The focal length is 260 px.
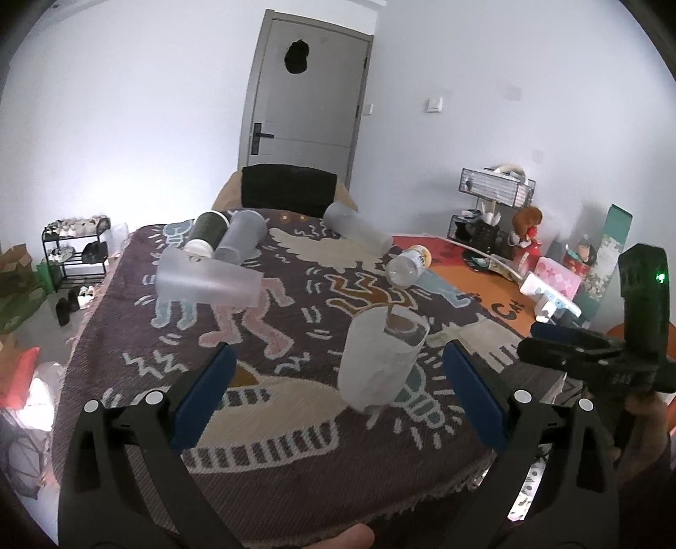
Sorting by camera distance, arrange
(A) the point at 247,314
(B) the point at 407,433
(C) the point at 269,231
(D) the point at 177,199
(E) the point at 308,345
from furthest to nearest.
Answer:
1. (D) the point at 177,199
2. (C) the point at 269,231
3. (A) the point at 247,314
4. (E) the point at 308,345
5. (B) the point at 407,433

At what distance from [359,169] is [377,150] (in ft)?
0.872

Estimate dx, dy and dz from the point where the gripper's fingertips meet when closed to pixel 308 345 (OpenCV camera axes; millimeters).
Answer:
(-37, 62, 195)

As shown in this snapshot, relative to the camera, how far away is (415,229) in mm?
1394

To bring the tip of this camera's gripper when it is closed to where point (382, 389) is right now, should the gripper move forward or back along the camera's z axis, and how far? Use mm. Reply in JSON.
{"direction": "forward", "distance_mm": 82}

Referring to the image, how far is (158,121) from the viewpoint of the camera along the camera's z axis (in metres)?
1.239

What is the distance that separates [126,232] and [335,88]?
75.96 inches

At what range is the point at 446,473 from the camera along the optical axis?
0.596ft

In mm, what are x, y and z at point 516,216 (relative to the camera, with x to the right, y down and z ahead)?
(604, -183, 712)

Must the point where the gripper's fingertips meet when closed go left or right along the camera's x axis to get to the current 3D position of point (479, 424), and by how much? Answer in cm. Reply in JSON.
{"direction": "right", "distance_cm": 5.0}

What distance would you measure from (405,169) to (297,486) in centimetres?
154.6

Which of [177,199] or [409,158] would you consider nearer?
[409,158]

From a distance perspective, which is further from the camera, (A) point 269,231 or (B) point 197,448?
(A) point 269,231

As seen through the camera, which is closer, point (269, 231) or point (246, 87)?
point (269, 231)

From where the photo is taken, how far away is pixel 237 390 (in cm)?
23.9

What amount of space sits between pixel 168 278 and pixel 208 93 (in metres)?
1.704

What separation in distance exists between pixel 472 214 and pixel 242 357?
917 mm

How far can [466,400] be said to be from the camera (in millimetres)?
83

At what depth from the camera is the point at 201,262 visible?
334mm

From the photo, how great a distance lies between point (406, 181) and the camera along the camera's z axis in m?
1.427

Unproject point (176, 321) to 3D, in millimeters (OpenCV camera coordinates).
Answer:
(-228, 72, 313)

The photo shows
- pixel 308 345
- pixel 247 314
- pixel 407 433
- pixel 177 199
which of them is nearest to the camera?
pixel 407 433

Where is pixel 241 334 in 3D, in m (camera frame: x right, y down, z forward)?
(-0.128, 0.084, 0.320)

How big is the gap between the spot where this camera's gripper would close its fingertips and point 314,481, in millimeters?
149

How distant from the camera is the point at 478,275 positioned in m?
0.661

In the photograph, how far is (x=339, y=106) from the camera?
1725 millimetres

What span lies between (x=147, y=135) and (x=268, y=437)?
1.960 meters
